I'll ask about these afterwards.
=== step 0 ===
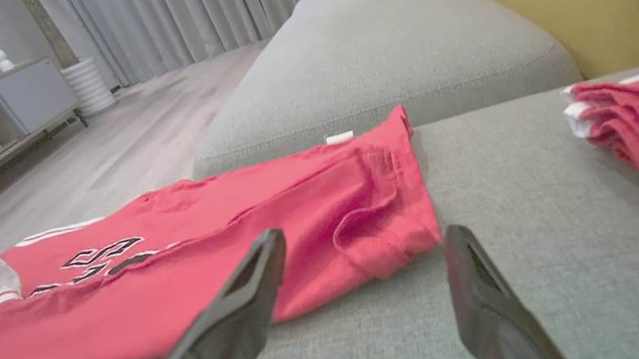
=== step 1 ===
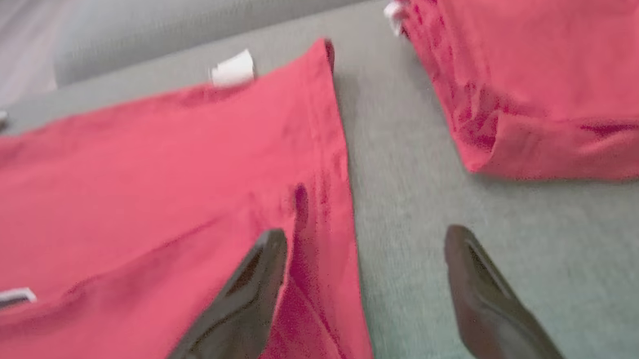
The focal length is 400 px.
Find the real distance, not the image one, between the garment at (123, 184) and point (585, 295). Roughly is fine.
approx. 22 centimetres
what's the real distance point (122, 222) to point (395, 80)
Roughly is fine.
approx. 16 centimetres
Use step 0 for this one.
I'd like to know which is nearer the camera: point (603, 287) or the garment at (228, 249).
point (603, 287)
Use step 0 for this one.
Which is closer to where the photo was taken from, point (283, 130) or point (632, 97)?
point (632, 97)
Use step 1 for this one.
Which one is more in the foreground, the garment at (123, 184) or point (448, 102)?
point (448, 102)
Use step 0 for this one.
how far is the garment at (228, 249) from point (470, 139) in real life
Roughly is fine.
approx. 18 centimetres
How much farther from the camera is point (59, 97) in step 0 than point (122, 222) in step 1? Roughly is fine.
249 centimetres
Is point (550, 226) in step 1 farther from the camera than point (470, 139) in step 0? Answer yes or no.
no
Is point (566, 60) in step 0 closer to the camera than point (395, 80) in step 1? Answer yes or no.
no
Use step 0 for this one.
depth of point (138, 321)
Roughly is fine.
approx. 22 centimetres
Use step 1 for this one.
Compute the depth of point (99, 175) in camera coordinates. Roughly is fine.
approx. 23 centimetres
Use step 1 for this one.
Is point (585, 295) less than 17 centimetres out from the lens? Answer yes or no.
yes
